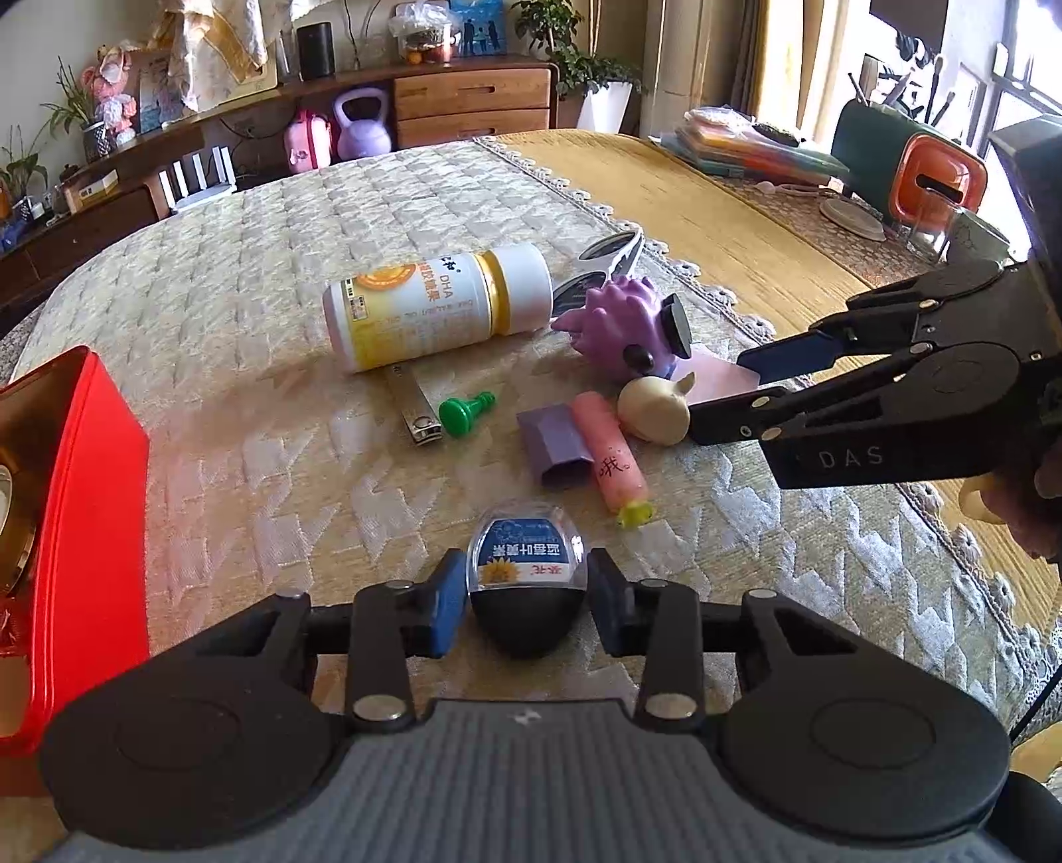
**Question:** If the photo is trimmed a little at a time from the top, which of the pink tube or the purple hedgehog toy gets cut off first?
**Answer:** the purple hedgehog toy

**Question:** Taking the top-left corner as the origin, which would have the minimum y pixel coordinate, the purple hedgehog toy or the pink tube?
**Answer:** the purple hedgehog toy

